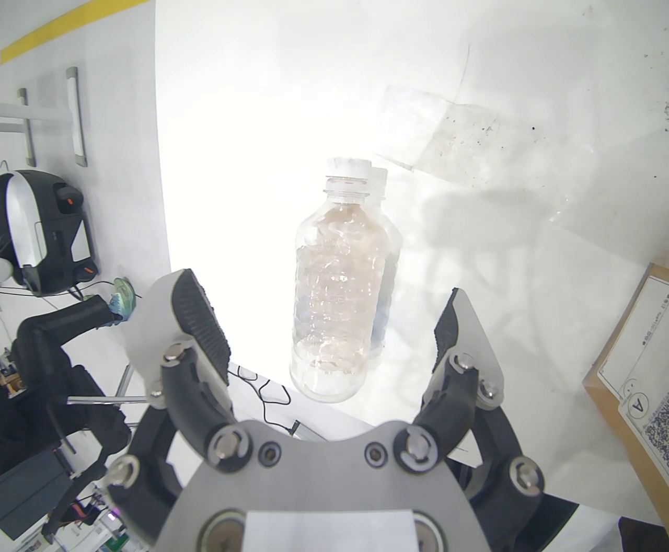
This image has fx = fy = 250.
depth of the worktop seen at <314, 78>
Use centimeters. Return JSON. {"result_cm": 18.1}
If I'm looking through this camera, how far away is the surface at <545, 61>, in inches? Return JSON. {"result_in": 5.1}
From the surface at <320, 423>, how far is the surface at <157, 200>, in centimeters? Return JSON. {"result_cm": 131.3}
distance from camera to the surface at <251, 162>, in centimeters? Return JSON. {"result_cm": 22.3}
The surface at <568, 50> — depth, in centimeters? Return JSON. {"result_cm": 12.2}
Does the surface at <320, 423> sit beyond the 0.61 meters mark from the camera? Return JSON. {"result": true}
